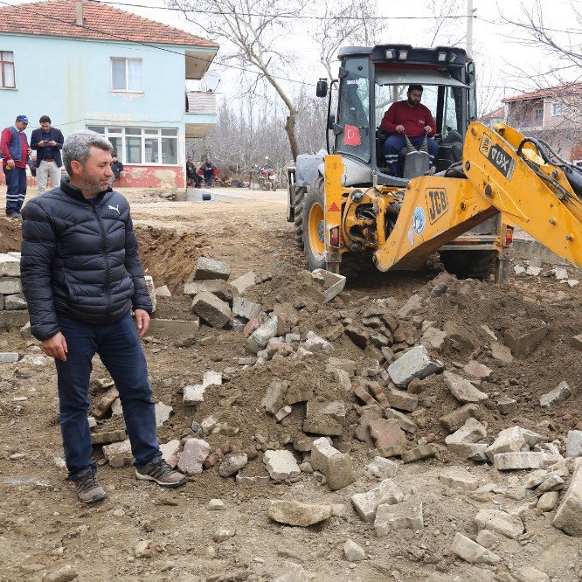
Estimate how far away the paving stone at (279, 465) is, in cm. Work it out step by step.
Edge pixels: (265, 467), (299, 467)
Real size: about 19.3 cm
Size in the image = 299 - 265 = 34 px
Focal length: about 750 px
Depth = focal length * real size / size in the image = 750 * 19.3 / 34 = 425.7 cm
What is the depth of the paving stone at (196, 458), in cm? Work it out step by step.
Edge pixels: (200, 438), (186, 473)
Real size: about 21.6 cm
Size in the image = sqrt((200 - 186)^2 + (473 - 438)^2) = 38 px
Depth = focal length * real size / size in the image = 750 * 21.6 / 38 = 426.3 cm
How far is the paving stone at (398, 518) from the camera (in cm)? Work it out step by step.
Edge pixels: (373, 522), (423, 514)
Real size: about 23.9 cm
Size in the image = sqrt((423 - 373)^2 + (522 - 514)^2) = 51 px
Depth = focal length * real size / size in the image = 750 * 23.9 / 51 = 351.5 cm
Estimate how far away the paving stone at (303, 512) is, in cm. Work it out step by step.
Edge pixels: (267, 510), (330, 516)
Real size: about 31.4 cm
Size in the image = sqrt((330 - 267)^2 + (516 - 510)^2) = 63 px
Depth = focal length * real size / size in the image = 750 * 31.4 / 63 = 373.8 cm
